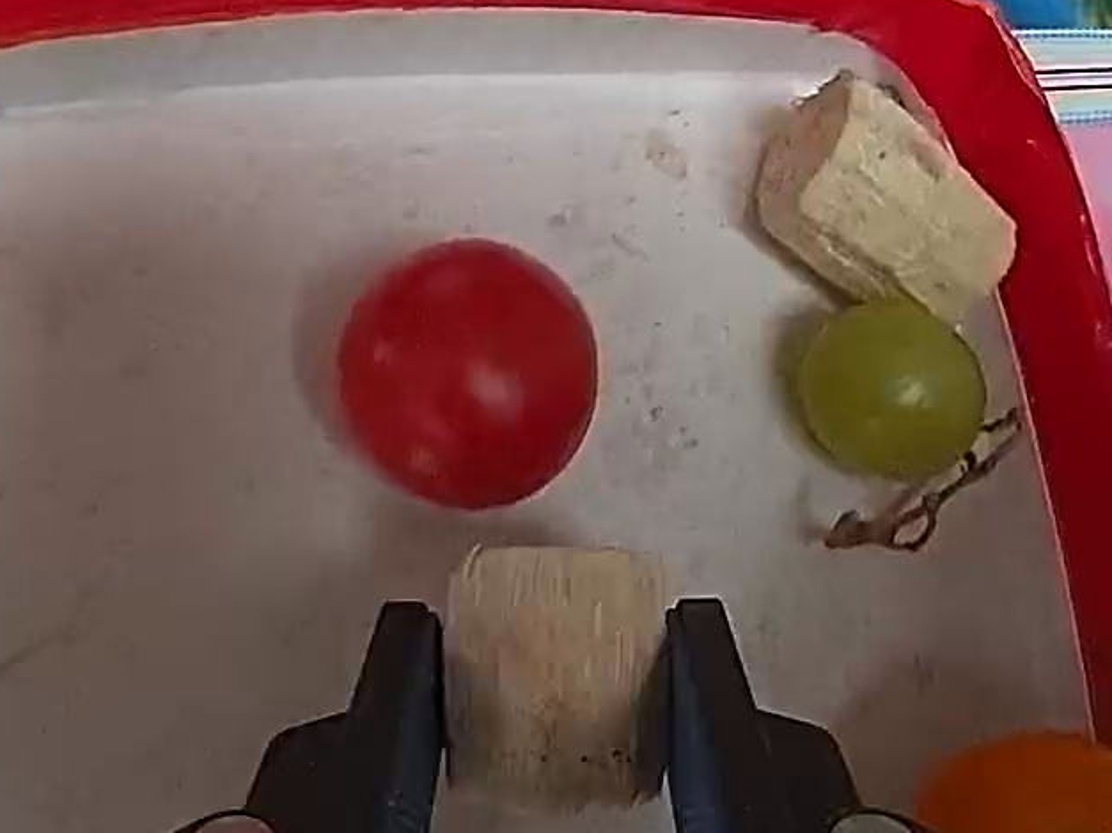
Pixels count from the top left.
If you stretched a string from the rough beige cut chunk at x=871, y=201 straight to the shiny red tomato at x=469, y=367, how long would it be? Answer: 2.6 in
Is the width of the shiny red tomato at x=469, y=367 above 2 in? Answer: nope
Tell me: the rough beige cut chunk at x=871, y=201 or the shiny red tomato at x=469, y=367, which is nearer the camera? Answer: the shiny red tomato
